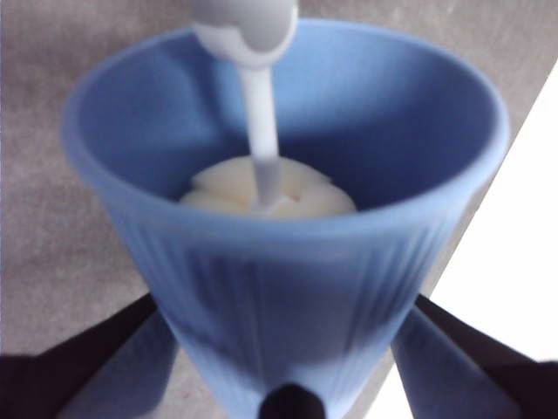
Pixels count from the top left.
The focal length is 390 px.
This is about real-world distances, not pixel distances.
pixel 286,319 to pixel 254,321 dist:
6 millimeters
pixel 254,321 depth estimate:
68 millimeters
pixel 222,36 to pixel 217,315 straight line:
50 millimeters
extra depth of pixel 407,101 over pixel 222,36:
27 millimeters
pixel 63,60 distance from viewpoint:
144 millimeters
straight-line distance pixel 407,101 to pixel 233,351:
71 millimeters
lens-to-pixel 217,315 distance:
70 millimeters
